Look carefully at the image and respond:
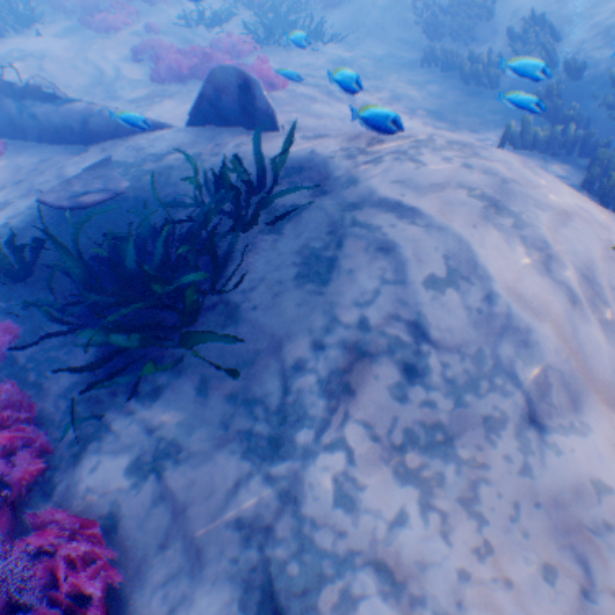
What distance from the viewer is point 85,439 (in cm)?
474

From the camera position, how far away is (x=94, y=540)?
4129mm

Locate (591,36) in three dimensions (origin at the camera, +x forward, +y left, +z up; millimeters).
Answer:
(10560, -6280, 5985)

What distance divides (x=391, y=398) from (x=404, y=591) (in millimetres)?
1193

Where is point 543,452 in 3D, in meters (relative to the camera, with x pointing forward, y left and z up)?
(3.87, -1.70, -1.00)

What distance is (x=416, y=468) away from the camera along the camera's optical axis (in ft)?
12.7

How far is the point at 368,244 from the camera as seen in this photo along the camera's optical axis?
4.61 metres

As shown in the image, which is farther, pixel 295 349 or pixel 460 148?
pixel 460 148

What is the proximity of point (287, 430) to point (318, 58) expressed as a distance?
12.6 meters

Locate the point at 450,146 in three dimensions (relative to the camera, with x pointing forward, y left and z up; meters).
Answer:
(5.73, -1.65, 1.87)

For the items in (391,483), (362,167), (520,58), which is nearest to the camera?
(391,483)

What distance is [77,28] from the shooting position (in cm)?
1491

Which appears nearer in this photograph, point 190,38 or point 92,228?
point 92,228

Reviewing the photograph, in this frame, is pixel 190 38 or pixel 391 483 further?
pixel 190 38

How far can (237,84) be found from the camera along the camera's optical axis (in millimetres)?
7390

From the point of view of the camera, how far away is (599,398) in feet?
13.8

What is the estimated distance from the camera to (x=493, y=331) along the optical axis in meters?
4.15

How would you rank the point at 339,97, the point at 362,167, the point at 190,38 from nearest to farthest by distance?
the point at 362,167 < the point at 339,97 < the point at 190,38

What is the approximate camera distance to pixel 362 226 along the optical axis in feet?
15.5

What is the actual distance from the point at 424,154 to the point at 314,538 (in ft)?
12.8

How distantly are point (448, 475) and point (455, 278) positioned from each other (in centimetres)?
149

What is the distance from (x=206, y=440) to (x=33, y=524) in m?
1.33

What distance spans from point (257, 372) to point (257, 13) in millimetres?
15057
